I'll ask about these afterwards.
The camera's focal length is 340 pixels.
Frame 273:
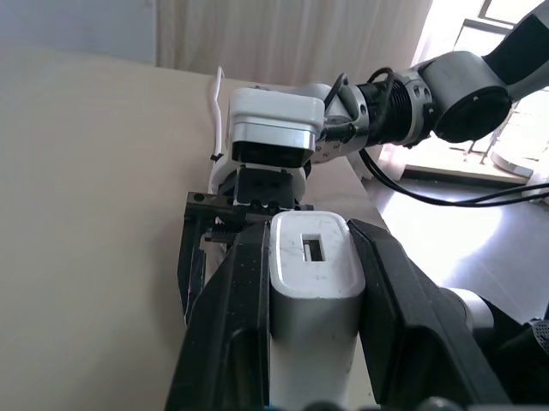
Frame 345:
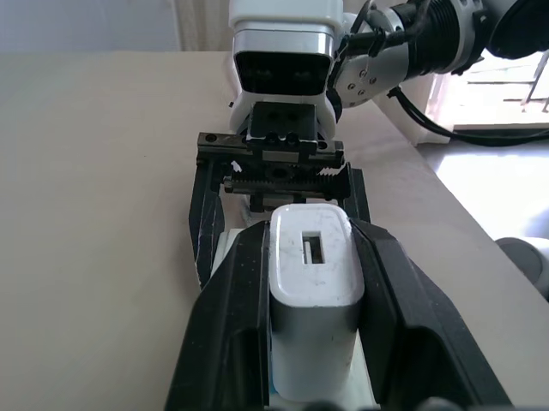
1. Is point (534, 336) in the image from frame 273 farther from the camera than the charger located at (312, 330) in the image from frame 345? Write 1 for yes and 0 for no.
1
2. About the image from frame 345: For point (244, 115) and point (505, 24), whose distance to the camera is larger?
point (505, 24)
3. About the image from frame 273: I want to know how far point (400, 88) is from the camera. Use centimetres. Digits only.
28.6
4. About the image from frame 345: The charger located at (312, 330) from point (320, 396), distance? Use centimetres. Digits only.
3.0
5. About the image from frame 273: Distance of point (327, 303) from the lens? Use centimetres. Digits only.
7.3
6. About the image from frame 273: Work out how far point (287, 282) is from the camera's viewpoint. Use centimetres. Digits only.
7.5
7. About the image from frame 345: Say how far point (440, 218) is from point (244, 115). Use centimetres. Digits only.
15.1
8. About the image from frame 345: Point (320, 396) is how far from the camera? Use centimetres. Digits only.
9.3
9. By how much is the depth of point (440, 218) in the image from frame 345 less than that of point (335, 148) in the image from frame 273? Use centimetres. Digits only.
5.3
